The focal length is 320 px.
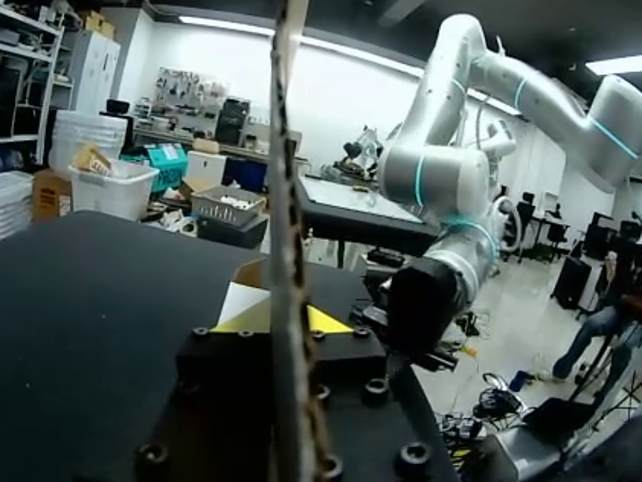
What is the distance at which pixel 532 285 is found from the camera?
12.096 ft

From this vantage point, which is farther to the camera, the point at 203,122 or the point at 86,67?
the point at 203,122

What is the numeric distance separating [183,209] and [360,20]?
4169mm

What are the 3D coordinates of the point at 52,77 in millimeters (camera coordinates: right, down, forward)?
(-2842, -1626, 2185)

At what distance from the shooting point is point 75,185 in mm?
975

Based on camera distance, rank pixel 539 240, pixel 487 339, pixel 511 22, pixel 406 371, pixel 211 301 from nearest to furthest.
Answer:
pixel 406 371 < pixel 211 301 < pixel 487 339 < pixel 511 22 < pixel 539 240

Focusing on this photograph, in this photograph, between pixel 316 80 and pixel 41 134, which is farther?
pixel 316 80

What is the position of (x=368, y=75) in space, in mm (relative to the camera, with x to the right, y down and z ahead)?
(839, -2678, 4760)

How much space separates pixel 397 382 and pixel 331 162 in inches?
189.92

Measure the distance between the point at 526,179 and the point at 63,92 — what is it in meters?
7.959

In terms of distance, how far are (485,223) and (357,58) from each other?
514.7cm

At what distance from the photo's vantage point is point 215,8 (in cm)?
355.0

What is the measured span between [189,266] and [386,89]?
5.204m

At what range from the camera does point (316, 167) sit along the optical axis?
4963 mm

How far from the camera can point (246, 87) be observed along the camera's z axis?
4447 mm

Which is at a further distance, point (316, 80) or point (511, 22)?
point (316, 80)

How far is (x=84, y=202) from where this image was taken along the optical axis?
3.307 feet

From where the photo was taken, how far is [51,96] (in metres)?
2.506

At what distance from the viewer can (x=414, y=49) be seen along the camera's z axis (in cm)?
415.2

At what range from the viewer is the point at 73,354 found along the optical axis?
0.247 m

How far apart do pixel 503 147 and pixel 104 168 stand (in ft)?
5.538

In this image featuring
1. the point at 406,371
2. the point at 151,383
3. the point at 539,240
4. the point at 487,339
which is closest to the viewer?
the point at 151,383

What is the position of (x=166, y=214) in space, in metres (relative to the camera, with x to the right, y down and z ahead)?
(-0.706, -0.107, 1.361)
